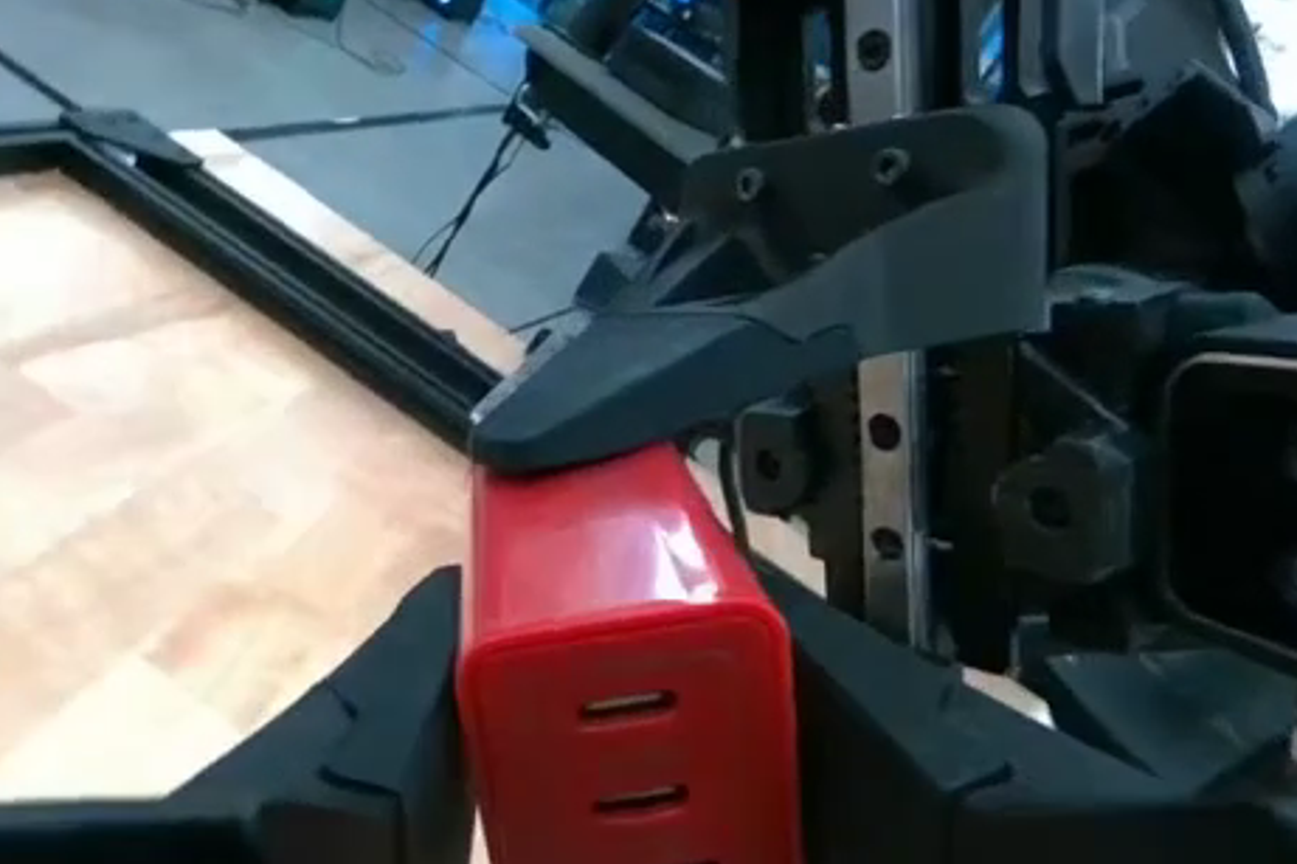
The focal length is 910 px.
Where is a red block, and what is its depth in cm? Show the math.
Position in the image: (625, 640)
Endpoints: (459, 704), (791, 687)
Span in the image = sqrt((791 - 459)^2 + (704 - 687)^2) = 332 px
True span ≈ 2.8 cm
Depth = focal length * true span / span in the image = 910 * 2.8 / 332 = 7.7 cm
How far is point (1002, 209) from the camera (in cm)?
11.7
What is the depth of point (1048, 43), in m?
0.128
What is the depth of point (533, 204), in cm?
387.8
